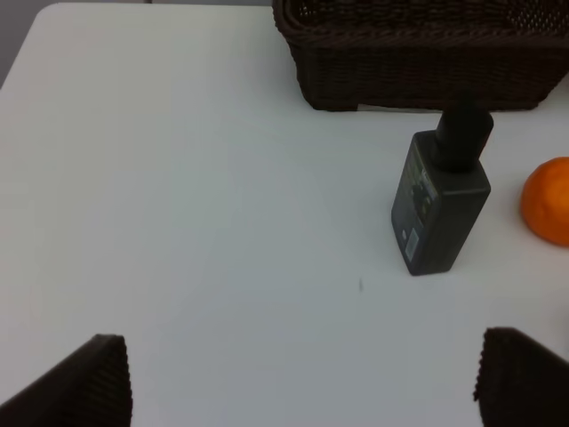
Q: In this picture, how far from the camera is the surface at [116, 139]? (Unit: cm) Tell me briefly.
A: It's 53.0 centimetres away.
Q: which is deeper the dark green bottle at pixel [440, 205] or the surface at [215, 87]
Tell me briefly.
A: The surface at [215, 87] is farther.
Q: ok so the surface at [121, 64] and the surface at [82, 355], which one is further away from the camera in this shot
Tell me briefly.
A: Probably the surface at [121, 64].
